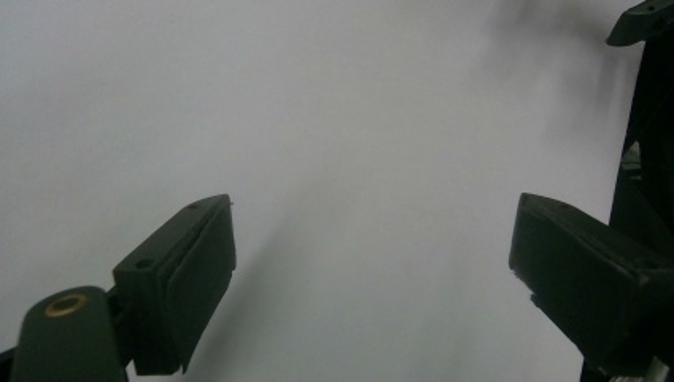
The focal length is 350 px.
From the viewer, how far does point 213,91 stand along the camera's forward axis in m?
0.170

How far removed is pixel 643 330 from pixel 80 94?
201 mm

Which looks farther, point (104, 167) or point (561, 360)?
point (561, 360)

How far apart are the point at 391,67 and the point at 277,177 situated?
110 mm

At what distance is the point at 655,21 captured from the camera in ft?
0.596

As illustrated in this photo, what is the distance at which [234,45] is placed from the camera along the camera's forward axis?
0.186 meters

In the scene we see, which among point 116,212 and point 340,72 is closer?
point 116,212

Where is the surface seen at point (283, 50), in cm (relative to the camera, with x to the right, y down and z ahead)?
(-2.9, -8.0, 19.6)

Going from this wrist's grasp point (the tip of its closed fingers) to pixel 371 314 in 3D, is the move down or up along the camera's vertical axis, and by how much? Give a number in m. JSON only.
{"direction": "down", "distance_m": 0.046}

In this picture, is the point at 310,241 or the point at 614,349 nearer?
the point at 614,349

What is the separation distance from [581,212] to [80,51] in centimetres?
20.6

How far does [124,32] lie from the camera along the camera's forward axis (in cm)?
16.9

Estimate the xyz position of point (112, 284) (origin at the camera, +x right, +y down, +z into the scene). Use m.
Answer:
(-0.081, 0.034, 0.124)

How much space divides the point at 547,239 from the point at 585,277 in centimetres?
1.2

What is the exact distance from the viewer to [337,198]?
16.6cm

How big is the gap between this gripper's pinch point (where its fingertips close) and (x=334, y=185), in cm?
5.8

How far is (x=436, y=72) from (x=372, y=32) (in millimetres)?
49

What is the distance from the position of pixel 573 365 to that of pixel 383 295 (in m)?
0.103

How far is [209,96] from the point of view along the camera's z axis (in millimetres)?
169

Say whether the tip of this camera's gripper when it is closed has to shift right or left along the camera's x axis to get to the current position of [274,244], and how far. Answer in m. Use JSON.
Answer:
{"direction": "left", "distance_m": 0.037}

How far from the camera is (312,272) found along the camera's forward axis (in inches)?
5.79

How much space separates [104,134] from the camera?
14.6 centimetres

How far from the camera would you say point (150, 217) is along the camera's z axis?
13.7cm

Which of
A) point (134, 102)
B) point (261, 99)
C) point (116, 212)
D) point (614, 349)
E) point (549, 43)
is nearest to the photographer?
point (614, 349)

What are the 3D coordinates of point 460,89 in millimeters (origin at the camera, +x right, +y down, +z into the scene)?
(82, -66, 227)

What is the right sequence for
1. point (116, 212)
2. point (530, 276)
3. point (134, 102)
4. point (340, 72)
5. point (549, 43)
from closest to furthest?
1. point (530, 276)
2. point (116, 212)
3. point (134, 102)
4. point (340, 72)
5. point (549, 43)

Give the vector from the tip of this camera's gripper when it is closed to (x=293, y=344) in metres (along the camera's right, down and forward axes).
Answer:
(-0.027, 0.053, 0.021)
